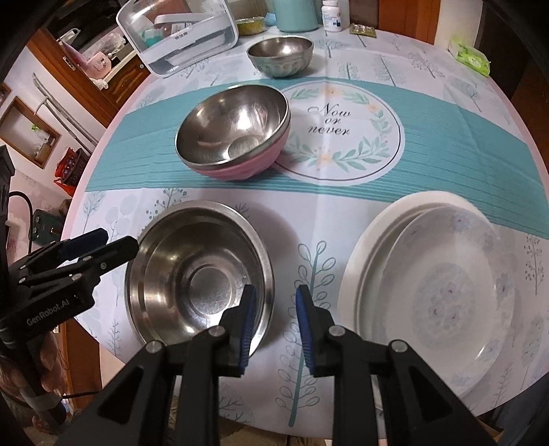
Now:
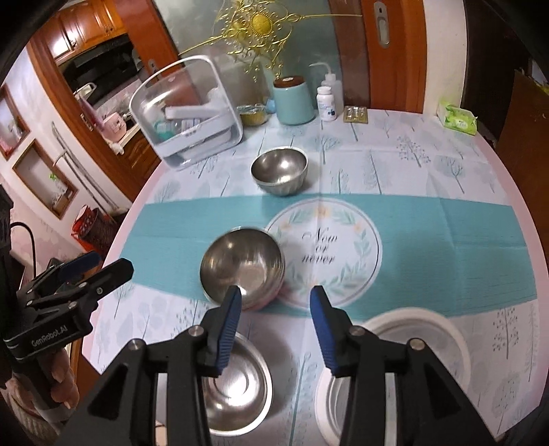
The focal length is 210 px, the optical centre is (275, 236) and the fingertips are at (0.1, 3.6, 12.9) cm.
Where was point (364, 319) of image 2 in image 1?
[393, 200]
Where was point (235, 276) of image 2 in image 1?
[225, 140]
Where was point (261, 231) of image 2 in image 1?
[260, 85]
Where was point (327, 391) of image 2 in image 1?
[356, 295]
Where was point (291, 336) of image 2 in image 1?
[298, 218]
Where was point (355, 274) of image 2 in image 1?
[377, 149]
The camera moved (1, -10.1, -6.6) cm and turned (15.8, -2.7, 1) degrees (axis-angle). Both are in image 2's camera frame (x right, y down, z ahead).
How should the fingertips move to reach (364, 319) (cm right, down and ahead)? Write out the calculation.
In image 1: (393, 200)
Lens distortion: too large to triangulate
Depth ~ 25.6 cm
Right of the camera ~ 12.2 cm
Down from the camera ~ 11.5 cm
Offset = (right, down, depth) - fingertips = (12.2, 11.5, 25.6) - (0.1, 3.6, 12.9) = (12.1, 7.9, 12.7) cm
Between the fingers? no
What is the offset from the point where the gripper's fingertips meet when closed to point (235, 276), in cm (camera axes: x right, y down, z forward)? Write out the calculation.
In image 1: (225, 140)
Lens distortion: too large to triangulate
Depth ~ 30.8 cm
Right of the camera ~ -6.0 cm
Down from the camera ~ 6.0 cm
Offset = (right, down, depth) - fingertips = (-6.0, 6.0, 30.8) - (0.1, 3.6, 12.9) = (-6.1, 2.4, 17.9) cm
Between the fingers? no
